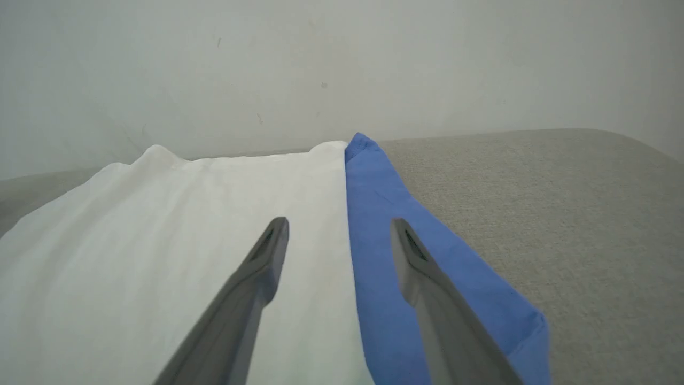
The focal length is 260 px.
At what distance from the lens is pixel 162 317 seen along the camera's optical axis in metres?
0.167

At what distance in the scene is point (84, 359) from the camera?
0.149 metres

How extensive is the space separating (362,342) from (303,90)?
1.337ft

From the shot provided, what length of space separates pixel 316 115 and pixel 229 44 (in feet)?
0.572

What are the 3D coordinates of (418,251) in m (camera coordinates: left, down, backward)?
(-0.027, 0.021, -0.092)

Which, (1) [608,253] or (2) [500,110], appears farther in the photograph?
(2) [500,110]

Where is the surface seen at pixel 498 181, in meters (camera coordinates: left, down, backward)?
(-0.155, -0.011, -0.255)

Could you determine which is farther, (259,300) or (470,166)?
(470,166)

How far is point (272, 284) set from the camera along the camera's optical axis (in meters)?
0.084

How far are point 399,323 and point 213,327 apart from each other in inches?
4.43

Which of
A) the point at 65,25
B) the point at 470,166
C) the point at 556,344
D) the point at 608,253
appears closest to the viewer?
the point at 556,344

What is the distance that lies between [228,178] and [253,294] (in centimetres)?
25.0

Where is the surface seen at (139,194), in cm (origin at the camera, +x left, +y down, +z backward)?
(21.8, 0.3, -28.3)

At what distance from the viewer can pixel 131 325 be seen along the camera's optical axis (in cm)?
16.4

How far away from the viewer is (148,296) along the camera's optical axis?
18.0cm

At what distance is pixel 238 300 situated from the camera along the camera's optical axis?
71 millimetres

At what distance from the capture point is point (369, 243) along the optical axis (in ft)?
0.638

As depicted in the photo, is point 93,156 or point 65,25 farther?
point 93,156

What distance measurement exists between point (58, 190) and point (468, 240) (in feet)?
1.613

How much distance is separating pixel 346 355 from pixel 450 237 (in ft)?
0.338

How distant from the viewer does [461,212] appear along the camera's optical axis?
0.721ft

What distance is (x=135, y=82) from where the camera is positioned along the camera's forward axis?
1.447ft

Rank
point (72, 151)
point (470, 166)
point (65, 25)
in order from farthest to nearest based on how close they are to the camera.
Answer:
point (72, 151) → point (65, 25) → point (470, 166)
